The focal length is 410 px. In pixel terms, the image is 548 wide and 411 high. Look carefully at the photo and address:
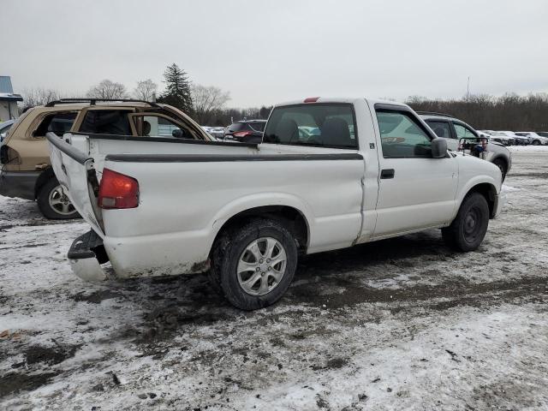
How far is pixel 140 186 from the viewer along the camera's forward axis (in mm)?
2766

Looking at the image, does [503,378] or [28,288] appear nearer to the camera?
[503,378]

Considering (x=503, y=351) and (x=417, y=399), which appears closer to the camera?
(x=417, y=399)

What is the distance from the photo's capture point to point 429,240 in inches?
232

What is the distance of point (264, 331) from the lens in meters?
3.18

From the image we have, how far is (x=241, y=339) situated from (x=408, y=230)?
7.66 ft

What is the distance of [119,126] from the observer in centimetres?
696

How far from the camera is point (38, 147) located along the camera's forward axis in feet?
21.7

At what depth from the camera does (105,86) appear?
75250mm

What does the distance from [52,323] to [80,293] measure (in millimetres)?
599

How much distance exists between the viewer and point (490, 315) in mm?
3488

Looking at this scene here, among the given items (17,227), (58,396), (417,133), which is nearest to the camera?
(58,396)

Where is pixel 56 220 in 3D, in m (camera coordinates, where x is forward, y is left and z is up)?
(6.75, 3.55, -0.24)

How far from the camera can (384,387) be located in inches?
98.8

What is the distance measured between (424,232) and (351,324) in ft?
11.5

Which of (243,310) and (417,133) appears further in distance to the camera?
(417,133)

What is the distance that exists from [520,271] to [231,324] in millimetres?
3349

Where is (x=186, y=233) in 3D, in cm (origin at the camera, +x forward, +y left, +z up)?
(302, 64, -20)

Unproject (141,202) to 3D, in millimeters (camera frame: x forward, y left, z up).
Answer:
(2787, 892, 20)

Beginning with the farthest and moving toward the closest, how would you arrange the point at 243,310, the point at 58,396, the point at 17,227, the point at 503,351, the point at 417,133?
1. the point at 17,227
2. the point at 417,133
3. the point at 243,310
4. the point at 503,351
5. the point at 58,396

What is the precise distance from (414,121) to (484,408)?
3.13m

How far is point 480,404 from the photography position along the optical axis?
7.77 ft

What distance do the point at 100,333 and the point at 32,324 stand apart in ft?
1.91
